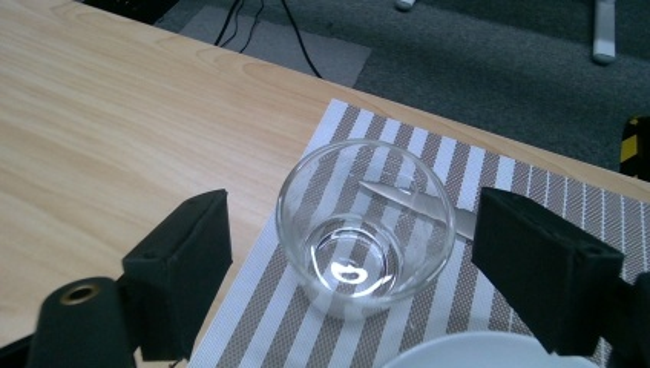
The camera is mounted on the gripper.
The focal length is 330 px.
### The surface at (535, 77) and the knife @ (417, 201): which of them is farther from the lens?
the surface at (535, 77)

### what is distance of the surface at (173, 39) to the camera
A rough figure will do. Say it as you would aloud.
thirty-one centimetres

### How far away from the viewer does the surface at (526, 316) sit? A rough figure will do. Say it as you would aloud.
eight centimetres

